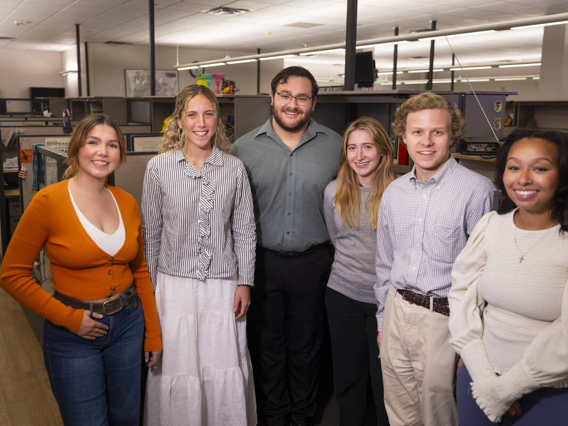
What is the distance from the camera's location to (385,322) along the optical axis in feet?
5.46

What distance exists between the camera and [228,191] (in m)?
1.90

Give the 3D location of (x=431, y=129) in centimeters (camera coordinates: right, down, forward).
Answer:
(45, -25, 153)

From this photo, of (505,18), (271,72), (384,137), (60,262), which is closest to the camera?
(60,262)

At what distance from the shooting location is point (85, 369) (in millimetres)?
1551

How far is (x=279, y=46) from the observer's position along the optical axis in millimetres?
12184

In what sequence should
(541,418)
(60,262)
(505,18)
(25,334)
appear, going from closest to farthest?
(541,418), (60,262), (25,334), (505,18)

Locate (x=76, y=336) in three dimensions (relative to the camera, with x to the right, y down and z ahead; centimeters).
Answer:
(-62, 37, 155)

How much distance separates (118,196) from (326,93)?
76.1 inches

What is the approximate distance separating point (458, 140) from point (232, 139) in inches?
144

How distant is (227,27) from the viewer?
9.58 meters

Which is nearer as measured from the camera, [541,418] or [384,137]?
[541,418]

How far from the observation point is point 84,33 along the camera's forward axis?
1060 centimetres

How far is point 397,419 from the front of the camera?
1.66m

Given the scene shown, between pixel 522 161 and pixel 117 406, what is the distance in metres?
1.43

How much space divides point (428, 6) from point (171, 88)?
7.70 m

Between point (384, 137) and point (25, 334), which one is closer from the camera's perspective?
point (384, 137)

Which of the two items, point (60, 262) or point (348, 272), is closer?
point (60, 262)

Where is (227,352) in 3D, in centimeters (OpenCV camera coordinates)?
(-22, 54, 196)

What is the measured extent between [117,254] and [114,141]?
35 cm

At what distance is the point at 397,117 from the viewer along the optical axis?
166 cm

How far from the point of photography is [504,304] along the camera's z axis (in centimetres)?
120

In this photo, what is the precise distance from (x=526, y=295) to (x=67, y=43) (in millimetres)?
13592
